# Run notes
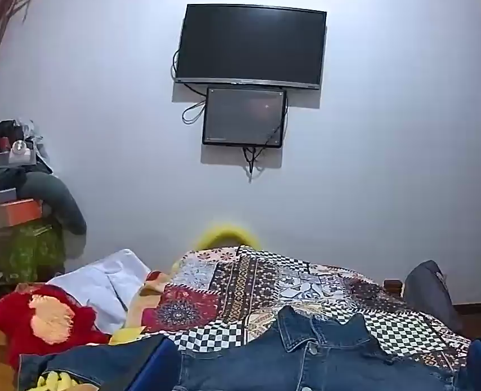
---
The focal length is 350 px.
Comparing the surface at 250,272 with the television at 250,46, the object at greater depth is the television at 250,46.
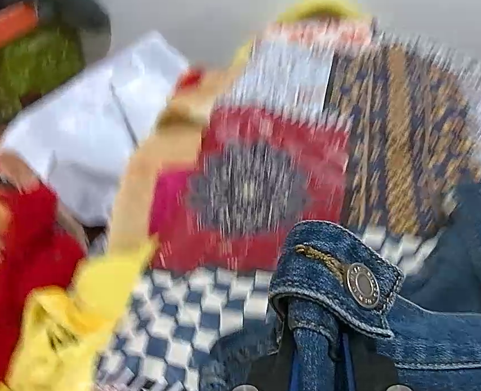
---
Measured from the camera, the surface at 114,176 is 1.6 feet away.
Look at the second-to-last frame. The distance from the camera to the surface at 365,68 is 5.6 feet.
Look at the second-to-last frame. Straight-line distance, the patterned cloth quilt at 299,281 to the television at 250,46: 4.0 feet.
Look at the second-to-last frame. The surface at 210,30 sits 5.5 feet from the camera.
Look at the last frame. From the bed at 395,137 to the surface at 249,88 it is 0.6 feet.
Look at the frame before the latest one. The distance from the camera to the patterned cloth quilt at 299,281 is 3.2 feet.
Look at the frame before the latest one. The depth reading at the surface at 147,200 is 6.1 feet.
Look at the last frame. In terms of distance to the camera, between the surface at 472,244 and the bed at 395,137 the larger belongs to the bed at 395,137.
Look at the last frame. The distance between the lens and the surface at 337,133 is 1.2 feet.
